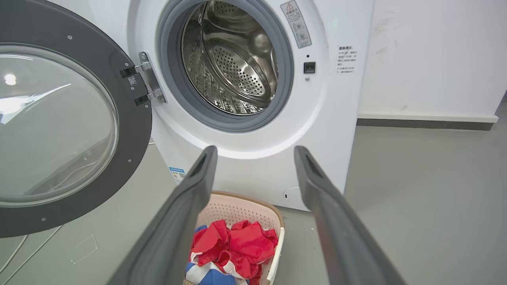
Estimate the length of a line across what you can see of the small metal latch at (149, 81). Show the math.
Physical span ≈ 11.6 cm
Opposite edges: (138, 55), (156, 97)
Span in pixels = sqrt((156 - 138)^2 + (97 - 55)^2) = 46 px
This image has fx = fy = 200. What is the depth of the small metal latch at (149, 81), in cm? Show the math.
Depth = focal length * physical span / span in pixels = 200 * 11.6 / 46 = 50.4 cm
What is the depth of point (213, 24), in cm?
76.9
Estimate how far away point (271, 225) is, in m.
0.559
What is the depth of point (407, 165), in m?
0.767
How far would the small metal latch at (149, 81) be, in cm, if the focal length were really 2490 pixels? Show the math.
Depth = focal length * physical span / span in pixels = 2490 * 11.6 / 46 = 627.9 cm
